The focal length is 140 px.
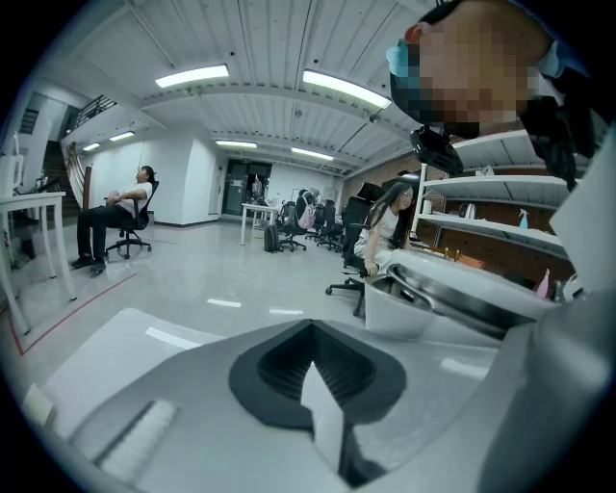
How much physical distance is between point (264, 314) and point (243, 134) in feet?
15.015

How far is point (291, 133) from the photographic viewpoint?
3.144 m

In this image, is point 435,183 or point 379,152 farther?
point 379,152

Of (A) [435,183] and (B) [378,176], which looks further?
(B) [378,176]

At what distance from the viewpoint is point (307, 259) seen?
2381 mm

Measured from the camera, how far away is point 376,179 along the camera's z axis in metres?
3.409

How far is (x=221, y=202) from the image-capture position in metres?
4.453

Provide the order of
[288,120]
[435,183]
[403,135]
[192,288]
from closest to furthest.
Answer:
[192,288] → [435,183] → [403,135] → [288,120]

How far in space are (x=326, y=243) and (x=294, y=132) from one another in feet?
9.846

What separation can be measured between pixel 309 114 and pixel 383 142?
1834 millimetres

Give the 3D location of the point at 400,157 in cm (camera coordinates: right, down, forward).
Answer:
(194.5, -196.0, 254.8)

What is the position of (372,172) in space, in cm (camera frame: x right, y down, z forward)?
(172.1, -208.5, 358.6)

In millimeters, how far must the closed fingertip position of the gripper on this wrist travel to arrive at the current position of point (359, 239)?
1202

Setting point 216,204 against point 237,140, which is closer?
point 237,140

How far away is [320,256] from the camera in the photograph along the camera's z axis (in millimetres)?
2714

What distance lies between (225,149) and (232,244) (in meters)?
3.838

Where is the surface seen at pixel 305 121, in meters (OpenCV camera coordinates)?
(-0.111, -2.775, 2.604)

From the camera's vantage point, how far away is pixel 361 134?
8.867 ft

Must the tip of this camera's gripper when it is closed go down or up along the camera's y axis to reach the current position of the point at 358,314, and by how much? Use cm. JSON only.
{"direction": "down", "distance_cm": 49.6}

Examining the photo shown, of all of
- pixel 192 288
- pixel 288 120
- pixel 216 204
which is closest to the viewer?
pixel 192 288

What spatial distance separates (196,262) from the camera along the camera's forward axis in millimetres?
1448

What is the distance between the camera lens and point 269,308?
1.036 meters

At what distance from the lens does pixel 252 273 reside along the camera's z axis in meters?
1.522

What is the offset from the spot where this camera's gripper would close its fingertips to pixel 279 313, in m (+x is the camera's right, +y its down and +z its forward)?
(-0.236, 0.428, 0.897)

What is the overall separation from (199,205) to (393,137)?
5.174m

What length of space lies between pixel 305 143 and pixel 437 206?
3622 mm

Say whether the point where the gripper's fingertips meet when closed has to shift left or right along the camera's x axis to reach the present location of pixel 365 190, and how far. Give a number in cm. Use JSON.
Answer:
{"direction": "right", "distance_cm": 56.0}
